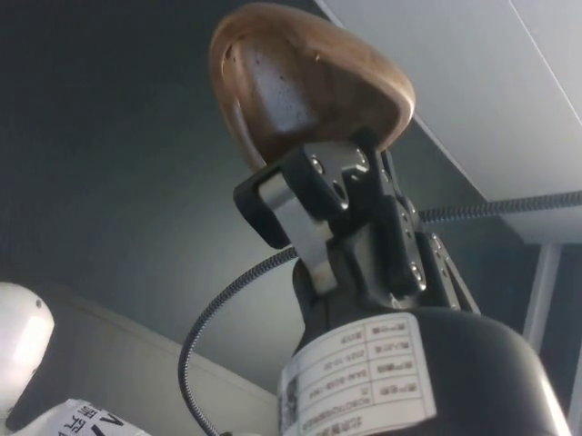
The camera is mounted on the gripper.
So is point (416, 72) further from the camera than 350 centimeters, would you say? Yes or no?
no

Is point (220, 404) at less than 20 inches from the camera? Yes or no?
no

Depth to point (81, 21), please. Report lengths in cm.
~98.0 centimeters

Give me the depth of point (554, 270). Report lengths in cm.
~202.0 centimeters

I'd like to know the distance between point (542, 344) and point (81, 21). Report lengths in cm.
~175.1 centimeters

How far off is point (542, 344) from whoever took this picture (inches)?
~76.5 inches

